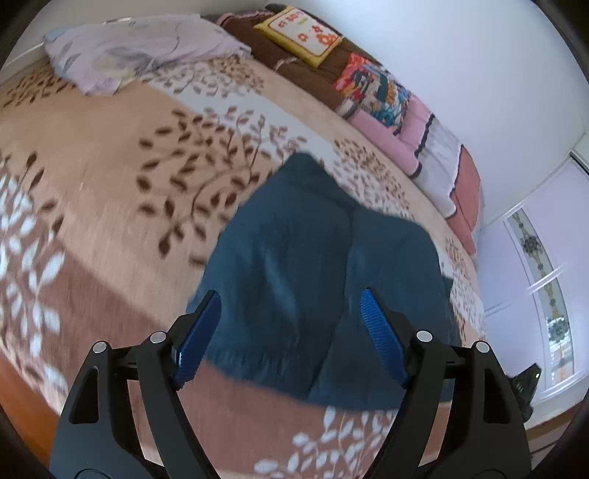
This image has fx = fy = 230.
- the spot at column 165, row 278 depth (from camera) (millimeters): 199
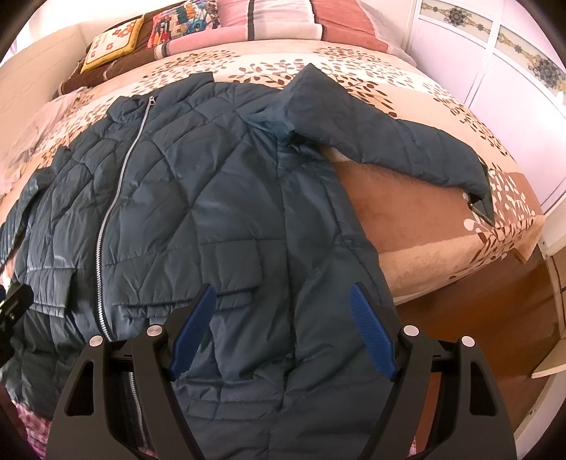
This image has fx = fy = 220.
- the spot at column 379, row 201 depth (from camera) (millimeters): 239
